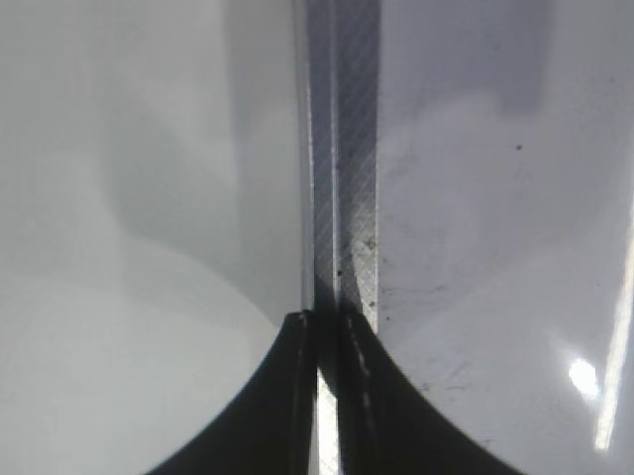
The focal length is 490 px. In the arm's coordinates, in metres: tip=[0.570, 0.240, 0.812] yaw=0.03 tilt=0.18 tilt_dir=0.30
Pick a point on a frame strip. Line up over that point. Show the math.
Frame strip: at (327, 319)
Spot straight below the gripper: (318, 332)
Offset right in the picture ≈ 0.001 m
Offset up in the picture ≈ 0.009 m
Picture right, in the arm's axes = (cos(yaw), sin(yaw)) = (cos(0.03), sin(0.03)) = (1.000, 0.030)
Picture up, in the arm's axes = (-sin(yaw), cos(yaw)) = (-0.030, 1.000)
Move = offset right × picture right + offset up × picture up = 0.001 × (1.000, 0.030) + 0.009 × (-0.030, 1.000) = (0.001, 0.009) m
Goal = tip + move = (0.570, 0.240) + (0.001, 0.009) = (0.571, 0.249) m
Distance to move = √(0.001² + 0.009²) = 0.009 m
Lined up before moving (within 0.02 m)? 0.009 < 0.02, so yes
